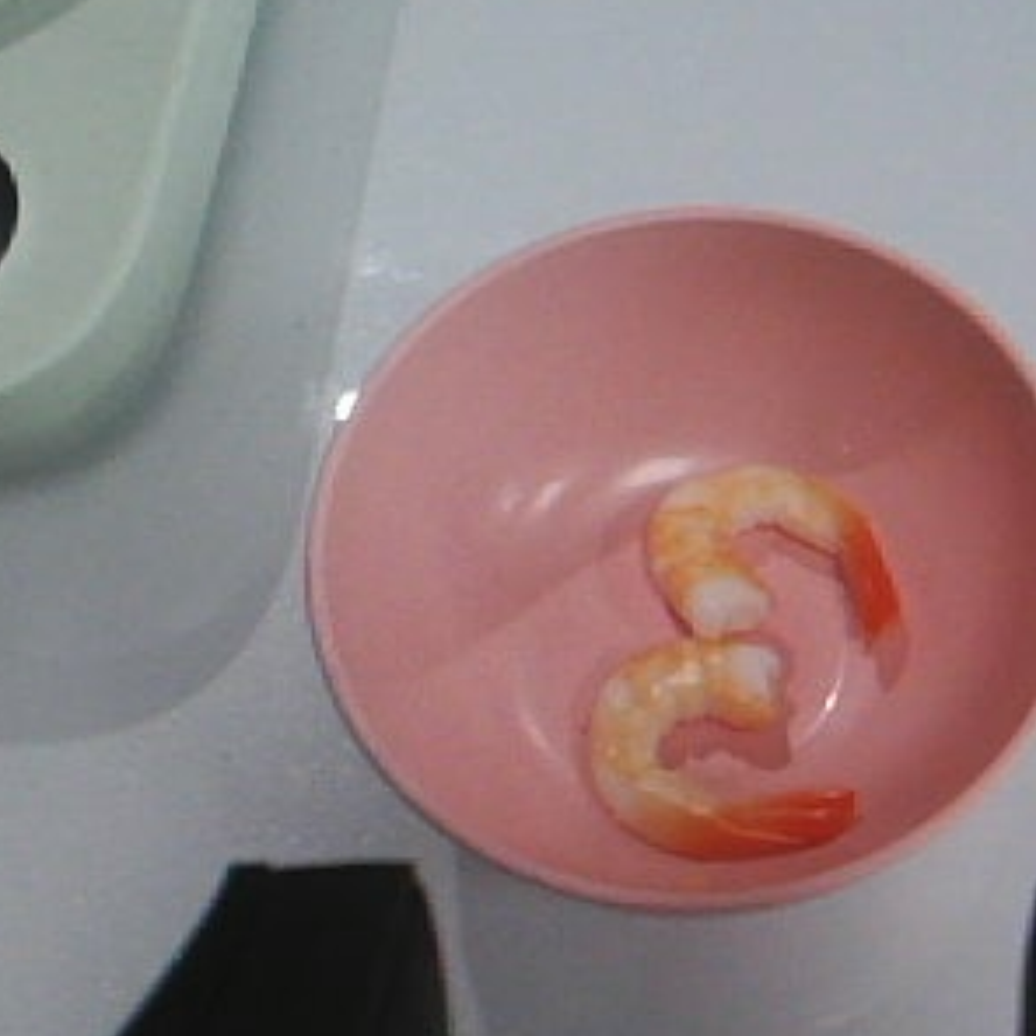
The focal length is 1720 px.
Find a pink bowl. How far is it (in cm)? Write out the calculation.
Position in the image: (652, 348)
Endpoints: (434, 818), (956, 296)
Apparent span = sqrt((956 - 434)^2 + (818 - 296)^2) = 738 px
Real span: about 13.2 cm
Distance = focal length * real span / apparent span = 1720 * 13.2 / 738 = 30.8 cm
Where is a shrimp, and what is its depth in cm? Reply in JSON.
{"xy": [684, 680], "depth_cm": 32.9}
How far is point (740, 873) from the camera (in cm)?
30.4
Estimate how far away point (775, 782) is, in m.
0.325
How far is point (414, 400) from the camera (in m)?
0.318
